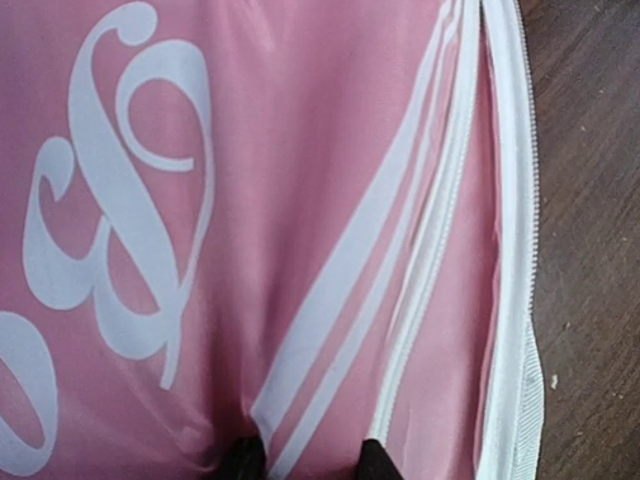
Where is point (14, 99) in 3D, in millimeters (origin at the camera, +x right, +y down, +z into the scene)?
(-73, -34, 81)

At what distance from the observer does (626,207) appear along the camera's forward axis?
14.3 cm

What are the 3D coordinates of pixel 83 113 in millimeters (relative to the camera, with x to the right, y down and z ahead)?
(-55, -30, 86)

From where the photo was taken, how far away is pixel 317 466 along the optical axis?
81mm

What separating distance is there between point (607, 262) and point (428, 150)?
0.091 metres

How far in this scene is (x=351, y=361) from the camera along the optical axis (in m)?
0.096

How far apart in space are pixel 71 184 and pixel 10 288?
1.12 inches

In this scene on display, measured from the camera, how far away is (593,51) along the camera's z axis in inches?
5.70

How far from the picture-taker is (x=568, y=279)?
0.423 ft

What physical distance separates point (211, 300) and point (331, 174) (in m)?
0.041

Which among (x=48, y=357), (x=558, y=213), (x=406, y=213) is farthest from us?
(x=558, y=213)

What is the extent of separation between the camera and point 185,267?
92 millimetres

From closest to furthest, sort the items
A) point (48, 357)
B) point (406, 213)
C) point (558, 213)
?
point (48, 357)
point (406, 213)
point (558, 213)

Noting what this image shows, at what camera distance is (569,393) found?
0.127m

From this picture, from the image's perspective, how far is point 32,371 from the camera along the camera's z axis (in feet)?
0.263

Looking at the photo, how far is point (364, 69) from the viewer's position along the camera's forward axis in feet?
0.343

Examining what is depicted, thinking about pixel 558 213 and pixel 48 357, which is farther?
pixel 558 213

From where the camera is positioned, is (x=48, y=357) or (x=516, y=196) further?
(x=516, y=196)

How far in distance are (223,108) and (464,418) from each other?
0.344 ft

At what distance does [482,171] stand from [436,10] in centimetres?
5.1

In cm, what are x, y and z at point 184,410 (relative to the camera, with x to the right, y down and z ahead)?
(-3.1, 3.9, 8.9)

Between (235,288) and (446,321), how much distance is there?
56mm

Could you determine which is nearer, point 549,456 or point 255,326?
point 255,326
